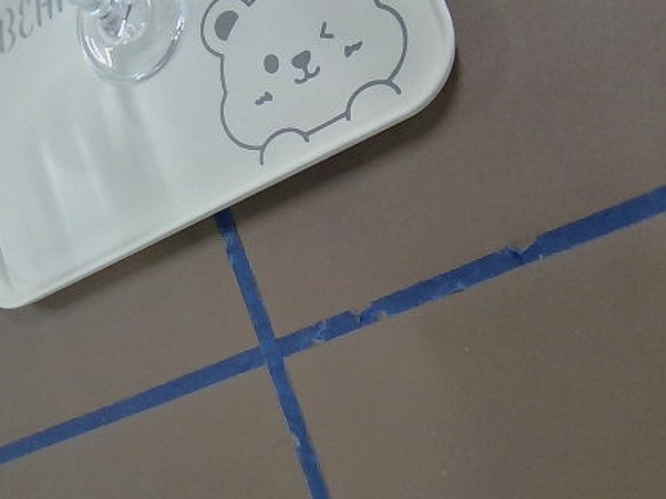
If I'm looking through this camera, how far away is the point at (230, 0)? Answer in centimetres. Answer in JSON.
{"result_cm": 36.0}

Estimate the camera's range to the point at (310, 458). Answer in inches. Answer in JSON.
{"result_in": 13.5}

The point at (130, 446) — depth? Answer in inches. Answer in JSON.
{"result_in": 15.2}

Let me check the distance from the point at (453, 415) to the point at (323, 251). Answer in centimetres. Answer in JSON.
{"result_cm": 9.6}

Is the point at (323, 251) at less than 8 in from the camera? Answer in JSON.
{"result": false}

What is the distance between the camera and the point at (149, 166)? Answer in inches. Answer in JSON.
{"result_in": 14.9}

